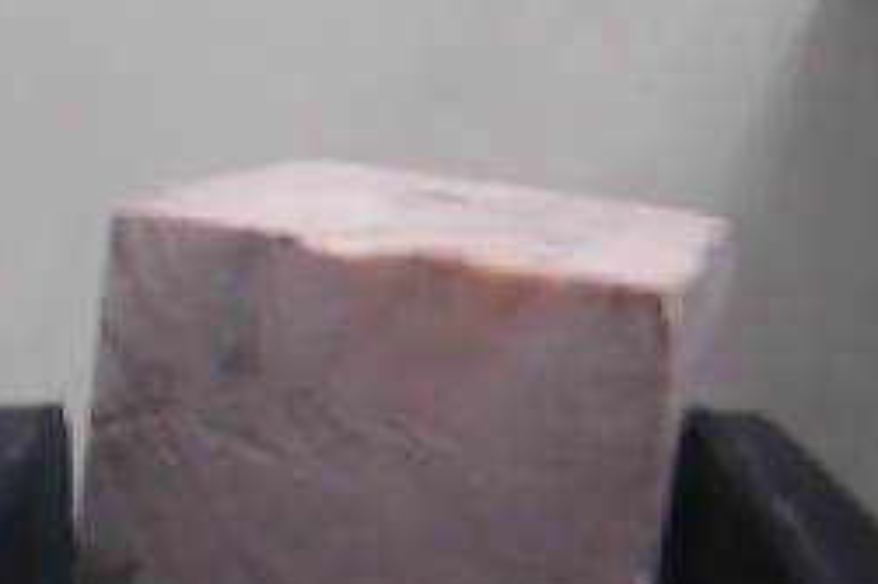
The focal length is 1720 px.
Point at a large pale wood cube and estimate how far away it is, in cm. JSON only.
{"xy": [390, 393], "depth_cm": 11.0}
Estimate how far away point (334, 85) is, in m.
0.37
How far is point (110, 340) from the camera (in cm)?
11.5
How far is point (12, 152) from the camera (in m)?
0.39
